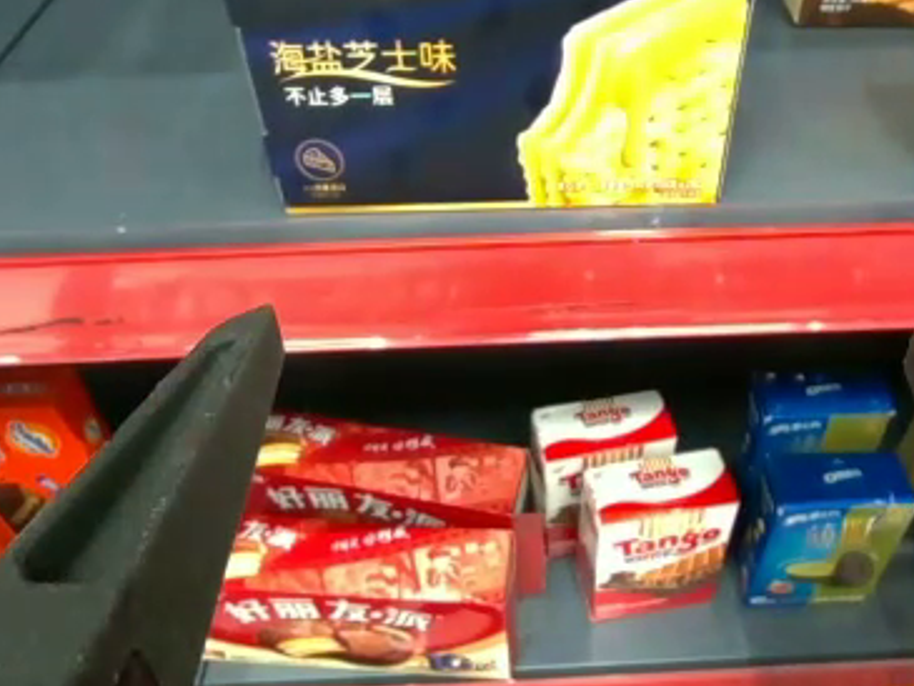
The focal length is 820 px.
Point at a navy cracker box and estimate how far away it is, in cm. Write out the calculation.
Position in the image: (492, 51)
Endpoints: (249, 62), (739, 62)
Span in pixels = 739 − 249 = 490 px
Physical span ≈ 16.5 cm
Depth = focal length × physical span / span in pixels = 820 × 16.5 / 490 = 27.6 cm
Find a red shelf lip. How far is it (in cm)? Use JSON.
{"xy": [754, 279], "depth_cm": 33.5}
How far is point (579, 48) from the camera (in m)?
0.271
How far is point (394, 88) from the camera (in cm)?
27.4
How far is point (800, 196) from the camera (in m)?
0.331
